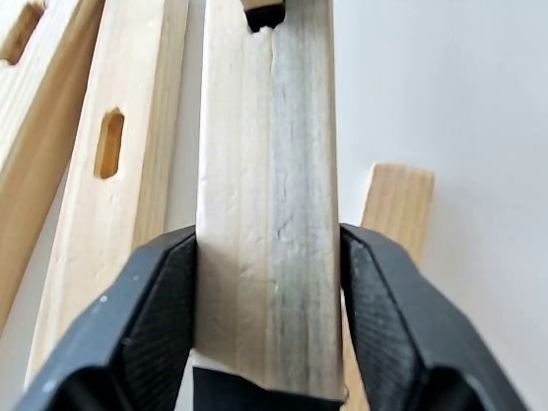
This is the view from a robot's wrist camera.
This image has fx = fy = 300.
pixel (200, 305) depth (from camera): 3.2in.
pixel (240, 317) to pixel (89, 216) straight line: 3.0in.
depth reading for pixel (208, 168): 3.7in.
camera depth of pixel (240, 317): 3.2in.
